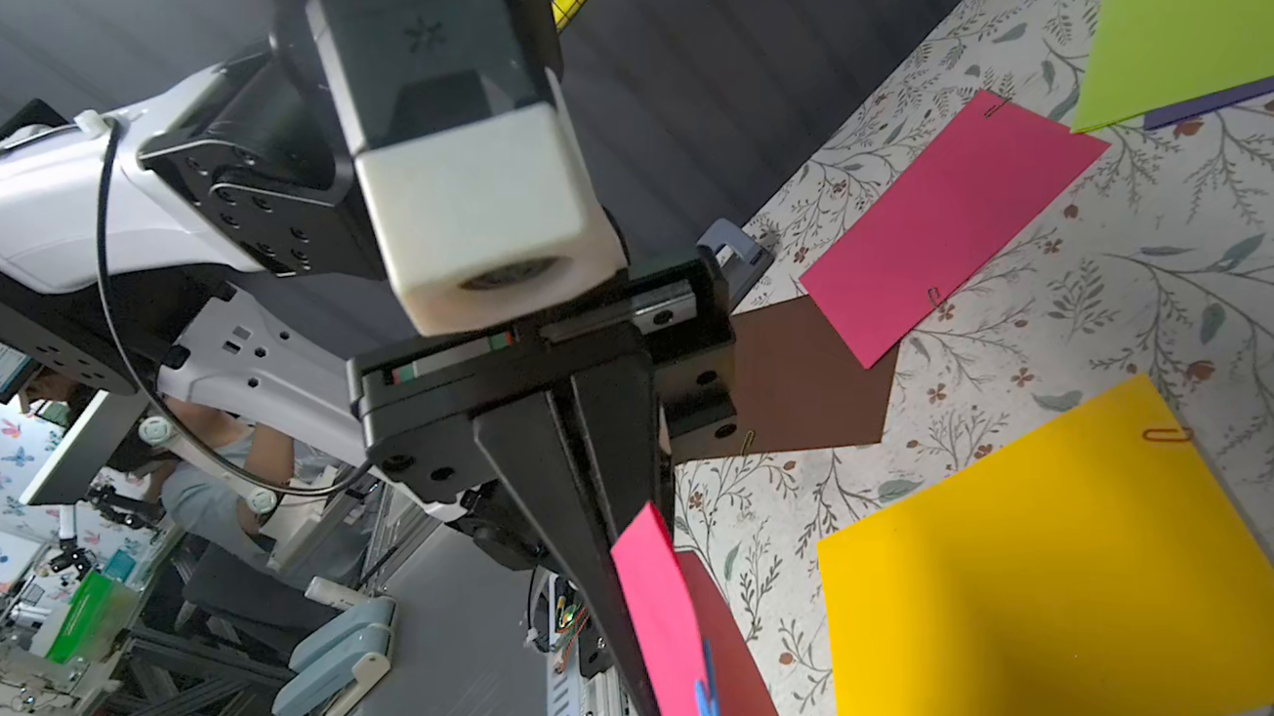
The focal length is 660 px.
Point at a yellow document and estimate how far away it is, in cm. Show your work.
Position in the image: (1062, 606)
Edges: (832, 641), (1246, 528)
Apparent span = √((1246 - 832)² + (641 - 528)²) = 429 px
True span ≈ 20.6 cm
Distance = focal length · true span / apparent span = 660 · 20.6 / 429 = 31.7 cm
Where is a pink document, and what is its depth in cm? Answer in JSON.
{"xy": [1004, 158], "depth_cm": 49.1}
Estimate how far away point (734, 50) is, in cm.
67.3
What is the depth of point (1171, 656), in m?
0.272
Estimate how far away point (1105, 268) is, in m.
0.385
